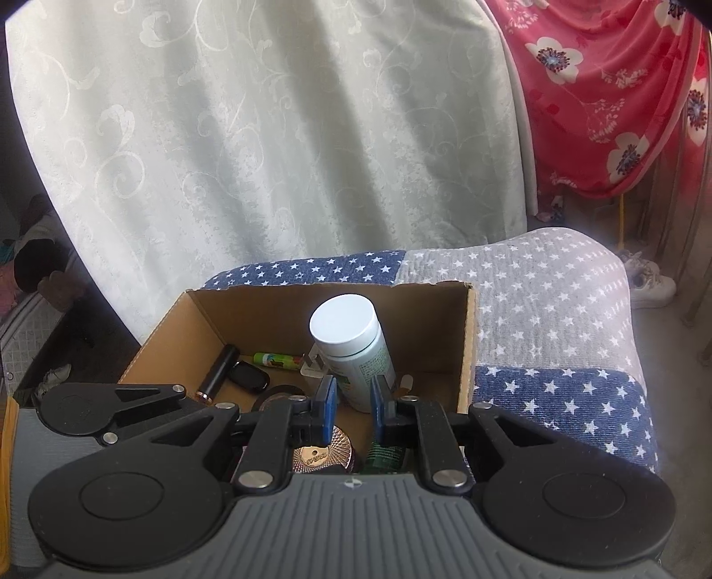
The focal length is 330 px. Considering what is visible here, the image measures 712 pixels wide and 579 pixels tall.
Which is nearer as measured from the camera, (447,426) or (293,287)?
(447,426)

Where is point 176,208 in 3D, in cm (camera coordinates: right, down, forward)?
(-28.9, -15.5, 47.2)

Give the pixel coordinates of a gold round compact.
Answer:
(320, 454)

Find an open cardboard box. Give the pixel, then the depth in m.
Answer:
(267,312), 0.320 m

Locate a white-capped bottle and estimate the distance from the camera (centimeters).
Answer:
(351, 338), 22.9 centimeters

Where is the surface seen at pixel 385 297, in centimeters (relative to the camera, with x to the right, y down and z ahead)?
(2.5, -0.4, 25.9)

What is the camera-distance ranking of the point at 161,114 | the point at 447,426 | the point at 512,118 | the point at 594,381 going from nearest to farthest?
the point at 447,426 → the point at 594,381 → the point at 161,114 → the point at 512,118

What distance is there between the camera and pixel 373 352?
24.7 centimetres

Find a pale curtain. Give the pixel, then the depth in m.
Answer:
(267, 134), 0.604 m

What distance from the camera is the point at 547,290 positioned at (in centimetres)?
33.7

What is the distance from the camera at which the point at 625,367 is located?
241 mm

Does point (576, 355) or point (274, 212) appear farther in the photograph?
point (274, 212)

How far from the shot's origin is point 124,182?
37.9 centimetres

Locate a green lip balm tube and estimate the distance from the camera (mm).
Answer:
[275, 360], 356 mm

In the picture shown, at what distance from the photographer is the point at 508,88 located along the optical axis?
2.331 feet

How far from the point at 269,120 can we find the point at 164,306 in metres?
0.442

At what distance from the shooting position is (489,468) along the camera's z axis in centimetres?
6.7

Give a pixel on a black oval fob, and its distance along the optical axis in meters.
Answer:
(248, 377), 0.353 meters

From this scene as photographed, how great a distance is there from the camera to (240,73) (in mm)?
472

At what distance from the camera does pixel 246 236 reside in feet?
2.027

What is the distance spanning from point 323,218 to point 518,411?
739 millimetres

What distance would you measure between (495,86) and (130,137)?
0.857 m

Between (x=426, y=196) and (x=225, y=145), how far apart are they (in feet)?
2.118
